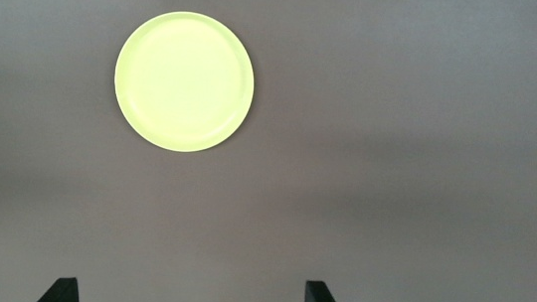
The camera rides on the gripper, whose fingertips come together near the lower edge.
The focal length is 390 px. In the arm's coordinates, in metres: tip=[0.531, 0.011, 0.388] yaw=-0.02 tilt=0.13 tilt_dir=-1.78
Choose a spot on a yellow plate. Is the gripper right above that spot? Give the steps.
Yellow plate: pixel (184, 76)
Where the gripper would land: (217, 126)
Offset right in the image ≈ -0.043 m
Offset up in the image ≈ 0.068 m
Image right, in the arm's axes = (cos(yaw), sin(yaw)) = (cos(-0.02), sin(-0.02)) = (1.000, -0.020)
Image up, in the arm's axes = (-sin(yaw), cos(yaw)) = (0.020, 1.000)
Move = offset right × image right + offset up × image up = -0.043 × (1.000, -0.020) + 0.068 × (0.020, 1.000) = (-0.042, 0.069) m
New position = tip + move = (0.531, 0.011) + (-0.042, 0.069) = (0.489, 0.080) m
Distance to move = √((-0.042)² + 0.069²) = 0.081 m
Lined up (within 0.02 m)? 0.081 ≥ 0.02, so no
